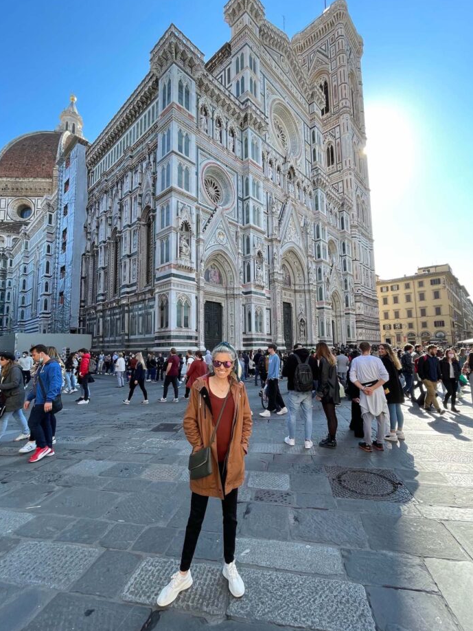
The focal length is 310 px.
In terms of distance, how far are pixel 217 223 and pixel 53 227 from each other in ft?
77.9

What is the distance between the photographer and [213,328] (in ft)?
69.9

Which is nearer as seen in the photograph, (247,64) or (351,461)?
(351,461)

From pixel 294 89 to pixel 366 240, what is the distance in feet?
70.0

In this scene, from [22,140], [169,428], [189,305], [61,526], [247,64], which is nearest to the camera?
[61,526]

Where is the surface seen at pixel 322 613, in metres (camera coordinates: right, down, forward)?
(0.52, 1.79, 1.83)

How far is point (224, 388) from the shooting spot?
2.36m

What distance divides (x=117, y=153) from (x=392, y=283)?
179 feet

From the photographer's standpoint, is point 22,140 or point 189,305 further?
point 22,140

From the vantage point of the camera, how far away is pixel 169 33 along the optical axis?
1939cm

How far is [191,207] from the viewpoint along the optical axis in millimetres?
19591

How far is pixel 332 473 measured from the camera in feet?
13.3

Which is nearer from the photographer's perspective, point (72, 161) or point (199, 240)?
point (199, 240)

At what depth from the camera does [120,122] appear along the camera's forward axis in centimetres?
2528

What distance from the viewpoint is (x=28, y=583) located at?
6.96 ft

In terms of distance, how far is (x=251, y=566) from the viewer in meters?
2.28

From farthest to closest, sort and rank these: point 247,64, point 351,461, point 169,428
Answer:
point 247,64
point 169,428
point 351,461

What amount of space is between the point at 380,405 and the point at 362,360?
78cm

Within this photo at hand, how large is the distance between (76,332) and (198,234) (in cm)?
1604

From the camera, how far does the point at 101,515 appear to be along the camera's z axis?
3.01 meters

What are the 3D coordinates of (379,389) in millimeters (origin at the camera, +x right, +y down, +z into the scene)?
(2379, 1227, 5078)

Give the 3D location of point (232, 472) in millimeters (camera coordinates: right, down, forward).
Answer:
(-28, 1098, 2141)

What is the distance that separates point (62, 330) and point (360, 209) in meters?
40.1
